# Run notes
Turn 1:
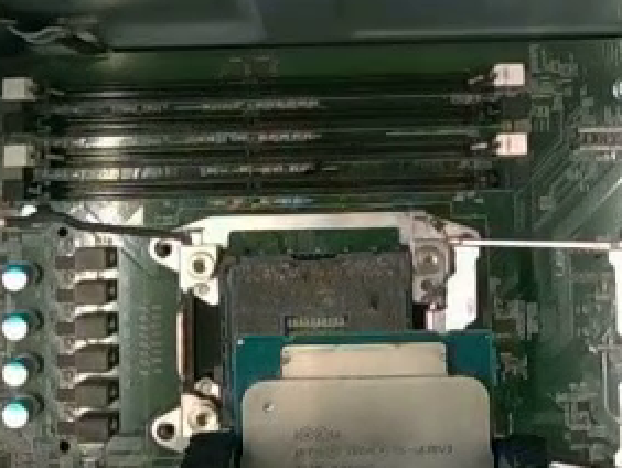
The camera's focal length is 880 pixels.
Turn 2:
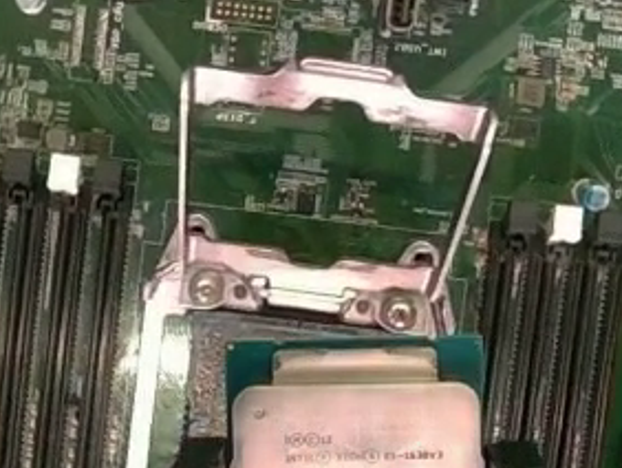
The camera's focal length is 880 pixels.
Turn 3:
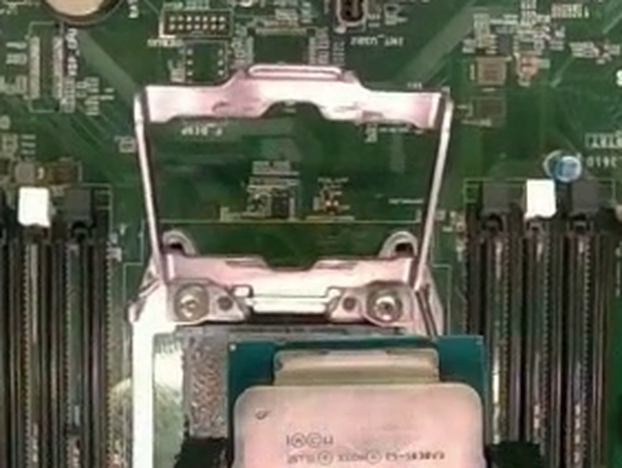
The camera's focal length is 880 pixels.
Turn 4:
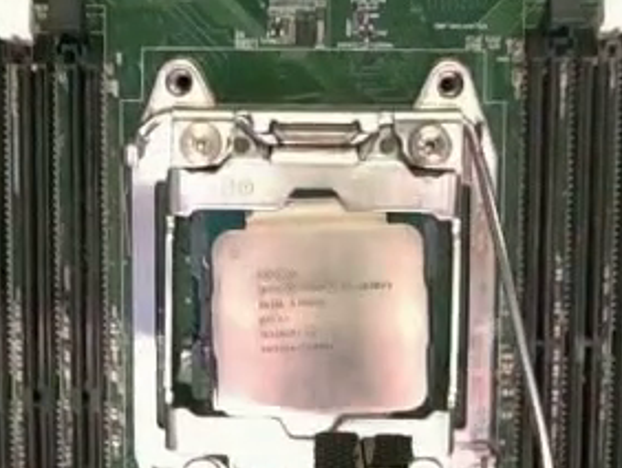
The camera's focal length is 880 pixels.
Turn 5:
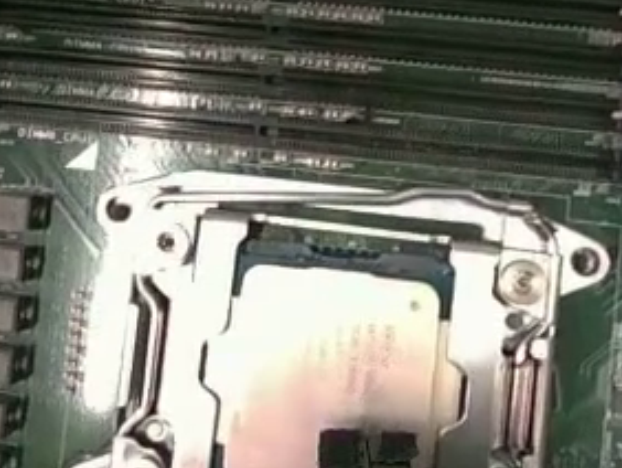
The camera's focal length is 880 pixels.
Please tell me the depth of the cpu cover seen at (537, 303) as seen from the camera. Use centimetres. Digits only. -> 17.1
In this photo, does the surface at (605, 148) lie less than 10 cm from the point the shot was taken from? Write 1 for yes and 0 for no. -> 0
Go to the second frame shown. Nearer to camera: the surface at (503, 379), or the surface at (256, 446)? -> surface at (256, 446)
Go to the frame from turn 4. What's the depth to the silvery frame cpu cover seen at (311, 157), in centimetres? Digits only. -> 17.7
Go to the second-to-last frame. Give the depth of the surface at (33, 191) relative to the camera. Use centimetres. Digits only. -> 18.1
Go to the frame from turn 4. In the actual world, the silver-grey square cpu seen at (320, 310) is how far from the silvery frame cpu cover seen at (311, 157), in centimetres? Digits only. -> 3.1
